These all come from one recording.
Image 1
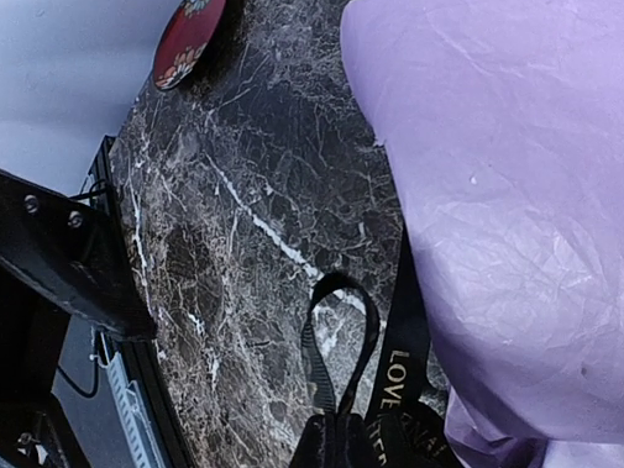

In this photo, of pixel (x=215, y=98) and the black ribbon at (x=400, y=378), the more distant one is pixel (x=215, y=98).
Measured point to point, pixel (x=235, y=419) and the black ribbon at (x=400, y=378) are 15.6 centimetres apart.
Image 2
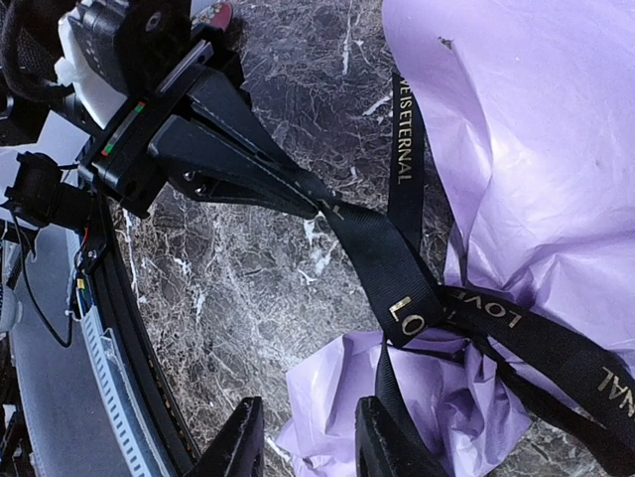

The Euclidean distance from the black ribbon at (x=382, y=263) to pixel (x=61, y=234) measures 60.2 centimetres.
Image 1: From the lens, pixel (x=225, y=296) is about 33.2 centimetres away.
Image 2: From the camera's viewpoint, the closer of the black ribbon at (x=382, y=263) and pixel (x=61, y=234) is the black ribbon at (x=382, y=263).
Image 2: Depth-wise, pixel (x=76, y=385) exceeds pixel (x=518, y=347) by 24.2 centimetres.
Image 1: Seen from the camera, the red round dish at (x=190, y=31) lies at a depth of 46.5 centimetres.
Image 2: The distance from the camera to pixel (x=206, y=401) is 26.3 centimetres.
